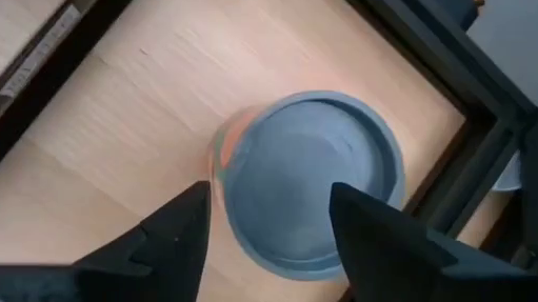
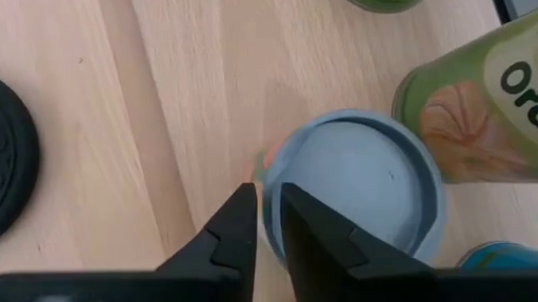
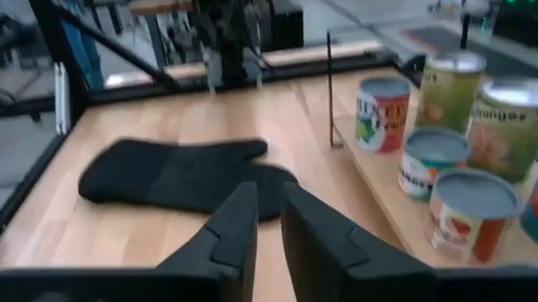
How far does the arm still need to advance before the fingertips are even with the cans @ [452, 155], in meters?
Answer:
0.225m
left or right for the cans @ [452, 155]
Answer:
right
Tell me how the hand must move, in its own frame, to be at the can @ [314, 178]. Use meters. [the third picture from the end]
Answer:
right 0.015m, up 0.004m, forward 0.009m
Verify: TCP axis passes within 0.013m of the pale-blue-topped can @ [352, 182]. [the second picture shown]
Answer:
no
